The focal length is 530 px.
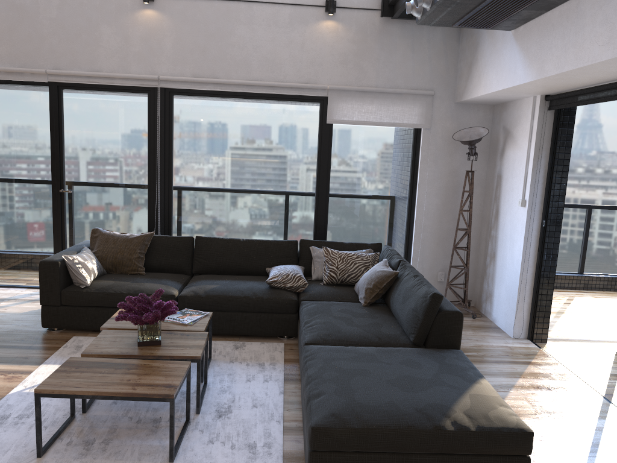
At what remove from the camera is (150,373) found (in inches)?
107

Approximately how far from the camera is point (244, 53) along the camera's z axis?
5.10 m

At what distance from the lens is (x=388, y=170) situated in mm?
5426

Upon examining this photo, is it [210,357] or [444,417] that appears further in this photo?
[210,357]

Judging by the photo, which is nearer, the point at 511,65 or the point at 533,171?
the point at 511,65

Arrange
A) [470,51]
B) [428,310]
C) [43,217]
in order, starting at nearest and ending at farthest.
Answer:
[428,310], [470,51], [43,217]

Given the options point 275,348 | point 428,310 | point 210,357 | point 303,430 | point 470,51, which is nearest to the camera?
point 303,430

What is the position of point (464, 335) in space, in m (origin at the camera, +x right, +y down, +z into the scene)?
(1.35, 0.83, 4.65)

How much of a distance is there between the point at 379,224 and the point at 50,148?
132 inches

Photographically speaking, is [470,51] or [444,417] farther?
[470,51]

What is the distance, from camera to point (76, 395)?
8.21 ft

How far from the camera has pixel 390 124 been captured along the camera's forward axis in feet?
17.2

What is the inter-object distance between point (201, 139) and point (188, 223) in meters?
0.86

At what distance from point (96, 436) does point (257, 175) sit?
10.4ft

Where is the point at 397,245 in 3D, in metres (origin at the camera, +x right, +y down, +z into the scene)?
(0.93, 0.06, 5.56)

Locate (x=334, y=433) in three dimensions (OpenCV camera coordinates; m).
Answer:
(0.11, 0.84, 2.31)

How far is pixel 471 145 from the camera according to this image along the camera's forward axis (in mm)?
5033

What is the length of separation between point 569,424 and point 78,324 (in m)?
3.55

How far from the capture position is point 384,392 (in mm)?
2579

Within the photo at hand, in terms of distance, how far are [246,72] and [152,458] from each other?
12.1ft

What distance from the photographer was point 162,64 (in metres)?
5.09

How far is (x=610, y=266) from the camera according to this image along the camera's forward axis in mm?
6766

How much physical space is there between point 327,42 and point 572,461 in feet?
13.2
